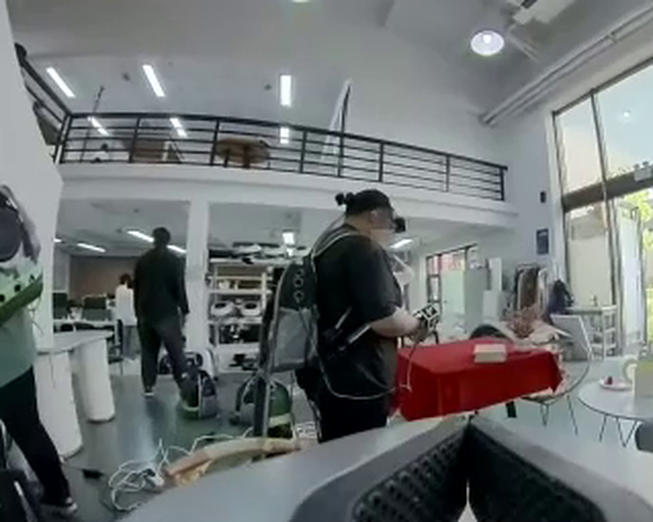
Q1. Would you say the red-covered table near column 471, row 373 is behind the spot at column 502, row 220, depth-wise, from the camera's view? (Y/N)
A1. N

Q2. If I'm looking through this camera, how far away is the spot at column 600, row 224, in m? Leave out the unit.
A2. 3.396

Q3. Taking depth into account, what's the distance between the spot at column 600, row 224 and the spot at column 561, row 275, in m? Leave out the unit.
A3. 1.055

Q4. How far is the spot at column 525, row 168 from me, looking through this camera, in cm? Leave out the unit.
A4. 471.9

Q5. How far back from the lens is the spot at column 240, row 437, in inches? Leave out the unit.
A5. 92.2

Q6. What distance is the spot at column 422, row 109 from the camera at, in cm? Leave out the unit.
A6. 537.0

